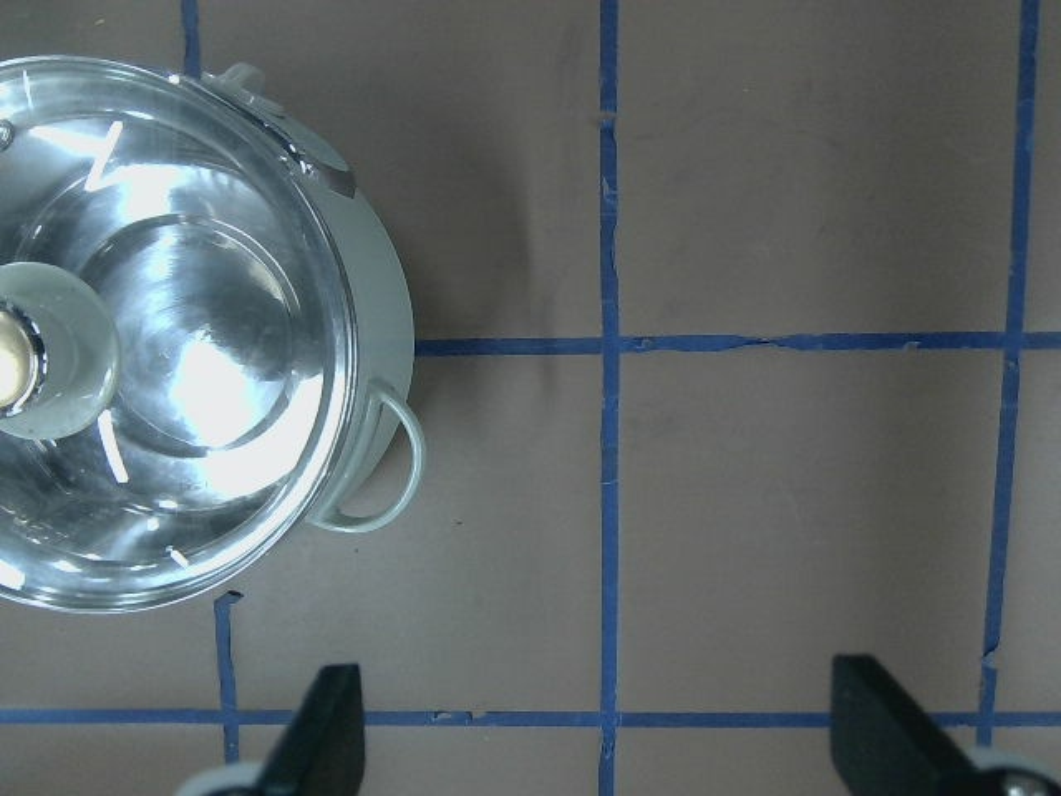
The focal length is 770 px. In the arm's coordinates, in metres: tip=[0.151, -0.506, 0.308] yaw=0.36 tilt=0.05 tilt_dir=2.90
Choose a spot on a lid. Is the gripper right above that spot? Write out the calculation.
Lid: pixel (145, 189)
Where the gripper would land: (576, 460)
Offset right in the picture ≈ -0.218 m
Offset up in the picture ≈ 0.154 m
Picture right, in the arm's axes = (cos(yaw), sin(yaw)) = (cos(0.36), sin(0.36)) = (0.936, 0.352)
Picture up, in the arm's axes = (-sin(yaw), cos(yaw)) = (-0.352, 0.936)
Move = offset right × picture right + offset up × picture up = -0.218 × (0.936, 0.352) + 0.154 × (-0.352, 0.936) = (-0.258, 0.067) m
New position = tip + move = (0.151, -0.506) + (-0.258, 0.067) = (-0.107, -0.439) m
Distance to move = √((-0.258)² + 0.067²) = 0.267 m
Lined up (within 0.02 m)? 0.267 ≥ 0.02, so no
